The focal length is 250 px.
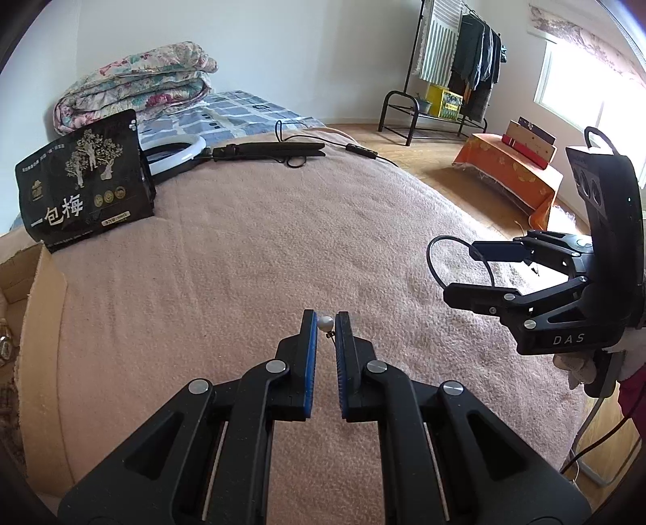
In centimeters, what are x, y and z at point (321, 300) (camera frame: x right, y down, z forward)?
(-0.2, 4.1, 22.3)

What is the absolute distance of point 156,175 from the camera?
1.059 ft

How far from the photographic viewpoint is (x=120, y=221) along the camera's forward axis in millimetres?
254

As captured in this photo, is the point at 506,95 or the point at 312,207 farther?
the point at 506,95

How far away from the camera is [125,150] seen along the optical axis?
0.723 feet

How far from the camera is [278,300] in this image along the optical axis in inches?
8.52

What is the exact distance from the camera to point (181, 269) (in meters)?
0.226

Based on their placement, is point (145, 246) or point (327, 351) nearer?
point (327, 351)

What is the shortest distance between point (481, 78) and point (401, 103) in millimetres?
847

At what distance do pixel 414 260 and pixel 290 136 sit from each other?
0.395m

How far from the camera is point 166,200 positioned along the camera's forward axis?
0.309m

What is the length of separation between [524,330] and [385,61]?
7.483ft

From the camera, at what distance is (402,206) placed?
1.175 feet

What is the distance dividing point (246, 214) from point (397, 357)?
239 mm

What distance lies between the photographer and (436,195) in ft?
1.382

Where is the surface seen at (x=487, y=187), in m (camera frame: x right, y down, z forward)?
(1.105, -0.452, 1.370)

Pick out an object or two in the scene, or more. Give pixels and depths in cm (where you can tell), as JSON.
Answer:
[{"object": "small white pearl earring", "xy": [325, 323]}, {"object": "black snack pouch", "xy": [81, 181]}, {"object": "clothes rack", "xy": [451, 72], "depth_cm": 157.4}, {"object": "bangle", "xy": [434, 254]}]
